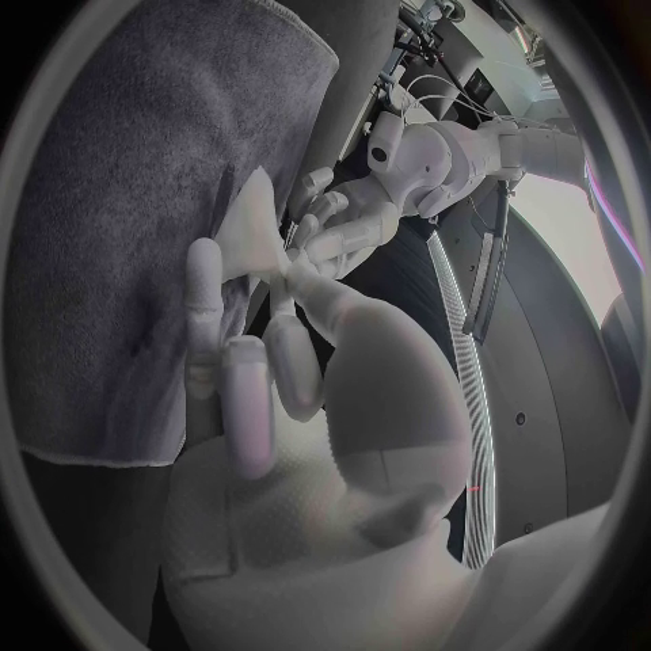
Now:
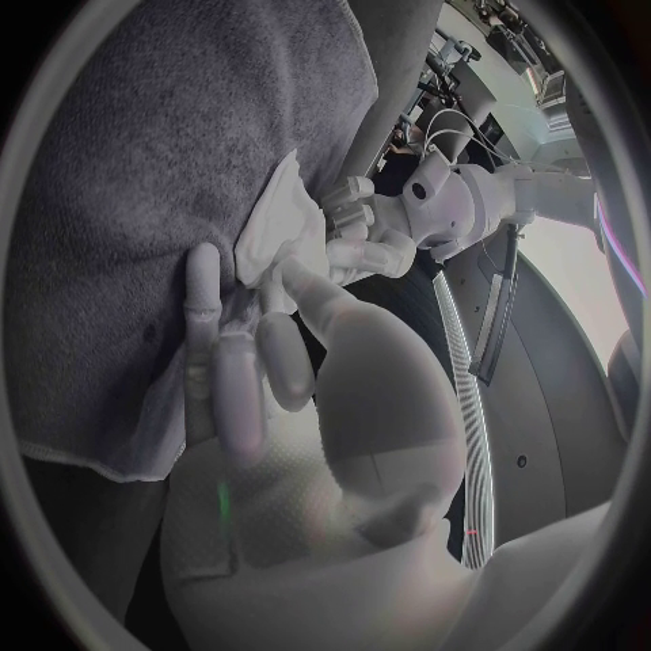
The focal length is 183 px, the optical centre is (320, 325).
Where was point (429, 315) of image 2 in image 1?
[424, 277]
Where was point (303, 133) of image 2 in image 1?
[251, 130]
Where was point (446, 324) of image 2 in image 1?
[442, 285]
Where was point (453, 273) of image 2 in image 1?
[447, 233]
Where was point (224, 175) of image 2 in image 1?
[178, 198]
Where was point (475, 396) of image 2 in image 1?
[473, 359]
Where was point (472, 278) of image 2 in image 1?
[466, 238]
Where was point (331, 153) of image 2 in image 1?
[293, 133]
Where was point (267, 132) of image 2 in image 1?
[211, 146]
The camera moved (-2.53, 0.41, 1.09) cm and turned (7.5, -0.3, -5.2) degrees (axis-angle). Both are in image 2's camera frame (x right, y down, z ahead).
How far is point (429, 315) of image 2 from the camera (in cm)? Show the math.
In image 1: (424, 277)
Lens distortion: too large to triangulate
Depth ≈ 162.6 cm
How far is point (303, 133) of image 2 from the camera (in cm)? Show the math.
In image 1: (251, 130)
Lens distortion: too large to triangulate
Depth ≈ 9.5 cm
